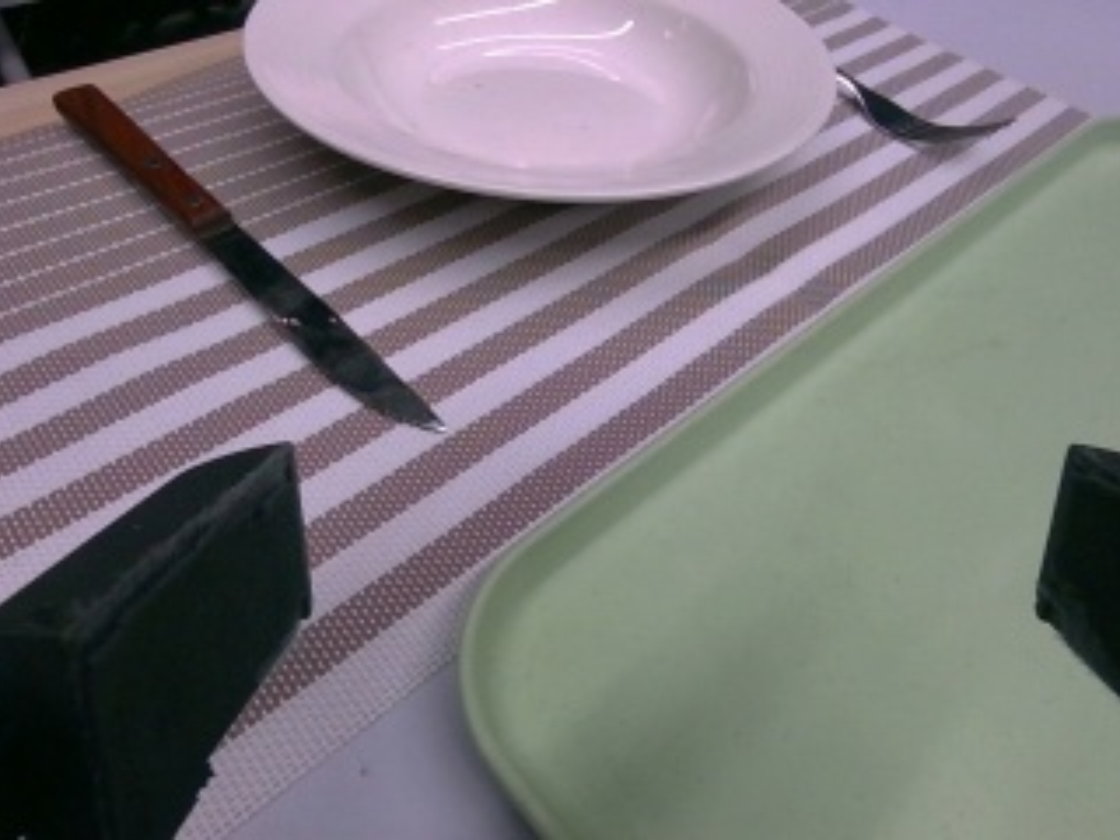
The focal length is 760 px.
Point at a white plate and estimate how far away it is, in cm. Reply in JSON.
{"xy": [561, 99], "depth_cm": 30.0}
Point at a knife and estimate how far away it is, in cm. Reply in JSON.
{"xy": [302, 316], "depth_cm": 21.8}
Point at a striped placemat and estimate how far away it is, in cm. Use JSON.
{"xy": [78, 365], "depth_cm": 20.2}
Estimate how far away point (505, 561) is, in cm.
16.0
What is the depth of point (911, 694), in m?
0.162
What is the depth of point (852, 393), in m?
0.218
